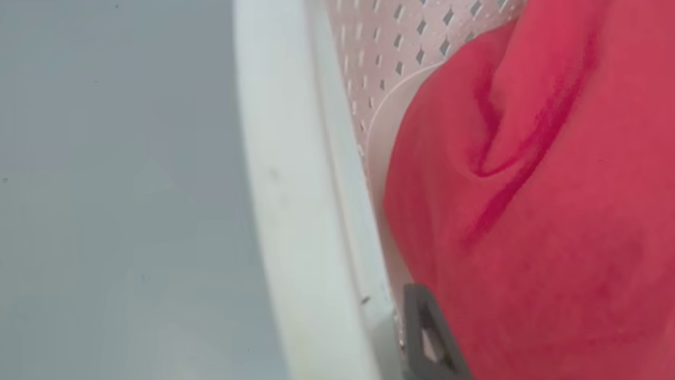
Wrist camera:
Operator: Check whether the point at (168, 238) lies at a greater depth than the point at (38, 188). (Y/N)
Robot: N
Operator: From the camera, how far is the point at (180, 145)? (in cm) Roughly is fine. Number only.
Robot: 41
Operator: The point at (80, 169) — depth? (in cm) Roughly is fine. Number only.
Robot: 41
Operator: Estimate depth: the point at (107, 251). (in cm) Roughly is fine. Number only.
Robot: 39
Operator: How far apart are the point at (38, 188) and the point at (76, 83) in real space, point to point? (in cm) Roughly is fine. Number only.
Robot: 9
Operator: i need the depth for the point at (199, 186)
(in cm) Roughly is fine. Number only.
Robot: 37
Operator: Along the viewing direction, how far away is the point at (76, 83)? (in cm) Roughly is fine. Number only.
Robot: 43
